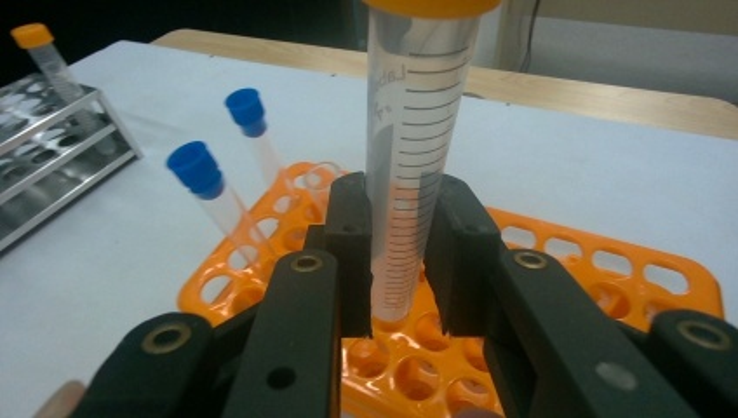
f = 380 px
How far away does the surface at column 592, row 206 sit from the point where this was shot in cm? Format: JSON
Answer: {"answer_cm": 27.2}
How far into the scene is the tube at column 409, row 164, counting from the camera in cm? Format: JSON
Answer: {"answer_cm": 6.9}
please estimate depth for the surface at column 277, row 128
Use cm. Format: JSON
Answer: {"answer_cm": 38.2}
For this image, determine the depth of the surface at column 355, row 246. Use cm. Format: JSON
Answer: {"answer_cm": 7.5}
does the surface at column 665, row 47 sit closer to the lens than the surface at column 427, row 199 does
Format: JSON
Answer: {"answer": false}
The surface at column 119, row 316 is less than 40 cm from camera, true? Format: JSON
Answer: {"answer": true}
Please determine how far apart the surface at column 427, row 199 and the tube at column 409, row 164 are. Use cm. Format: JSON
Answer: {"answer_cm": 1.2}
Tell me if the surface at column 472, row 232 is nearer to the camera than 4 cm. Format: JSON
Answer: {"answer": false}
